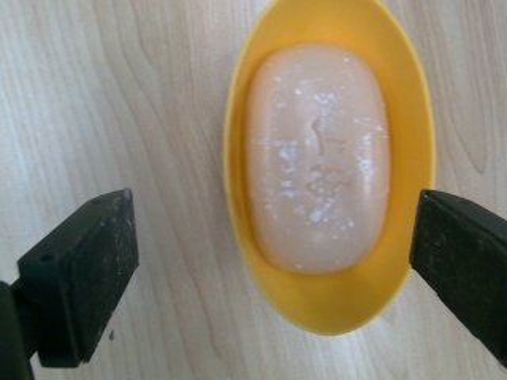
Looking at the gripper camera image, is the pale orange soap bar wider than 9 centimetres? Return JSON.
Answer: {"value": false}
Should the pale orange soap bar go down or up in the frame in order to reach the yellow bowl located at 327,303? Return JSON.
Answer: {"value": "down"}
